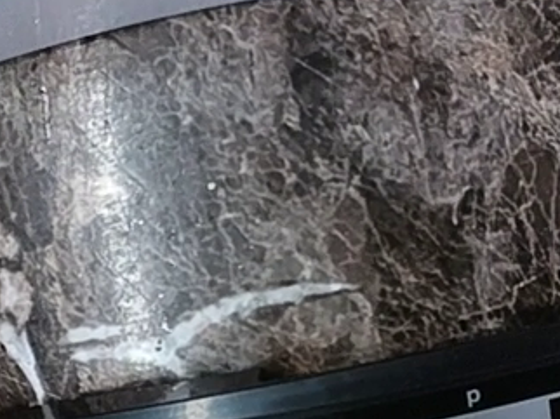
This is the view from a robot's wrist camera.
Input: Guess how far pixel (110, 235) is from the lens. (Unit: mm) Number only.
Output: 136
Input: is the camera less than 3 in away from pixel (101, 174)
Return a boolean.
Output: false
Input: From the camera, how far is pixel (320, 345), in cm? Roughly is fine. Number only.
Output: 13
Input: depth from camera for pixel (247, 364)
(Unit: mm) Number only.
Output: 134
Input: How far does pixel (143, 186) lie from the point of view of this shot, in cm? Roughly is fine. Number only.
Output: 13
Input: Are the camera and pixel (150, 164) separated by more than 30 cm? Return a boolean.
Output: false
